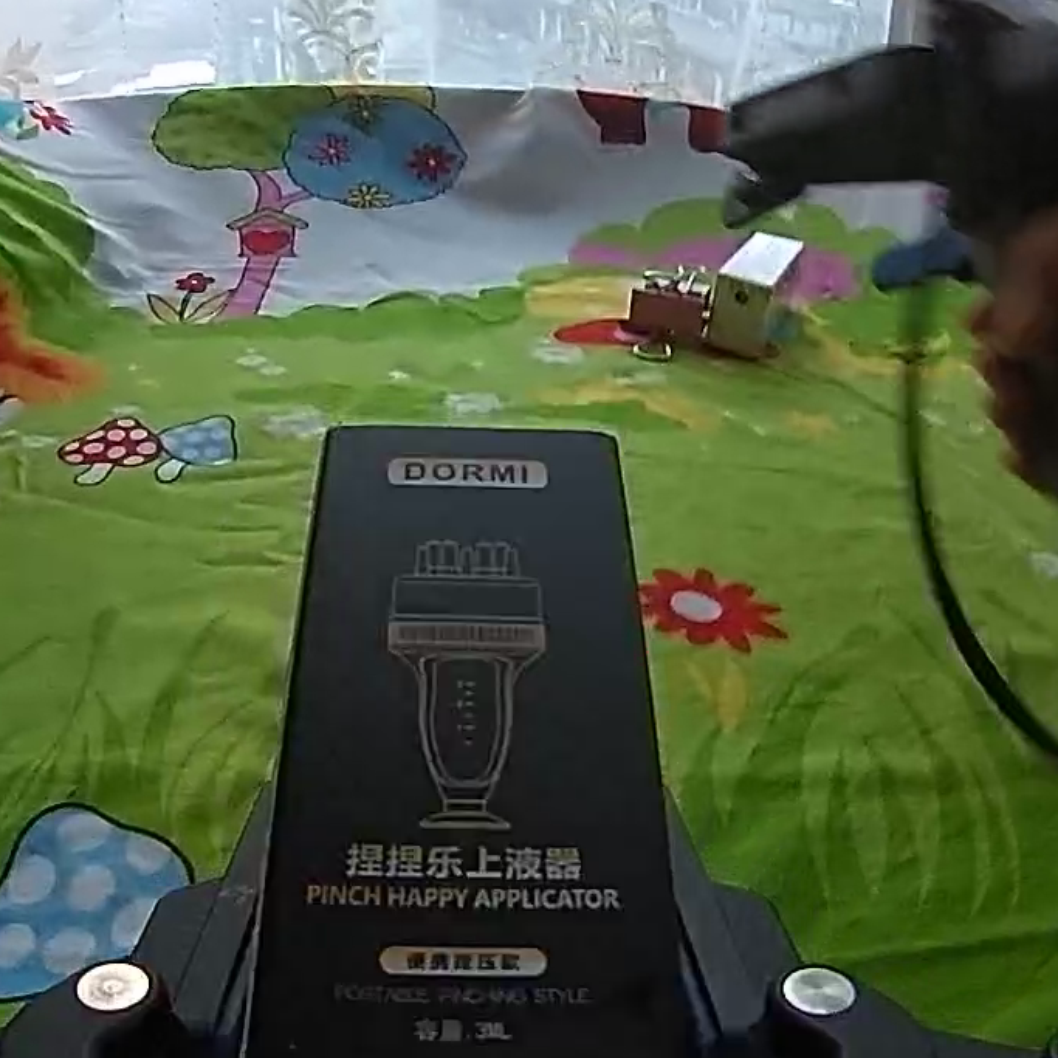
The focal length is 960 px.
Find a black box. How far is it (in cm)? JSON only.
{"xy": [471, 936], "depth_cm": 8.3}
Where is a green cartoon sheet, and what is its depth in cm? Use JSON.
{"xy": [84, 349], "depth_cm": 38.0}
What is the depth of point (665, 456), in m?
0.312
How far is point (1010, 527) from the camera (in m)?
0.282
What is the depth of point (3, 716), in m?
0.214
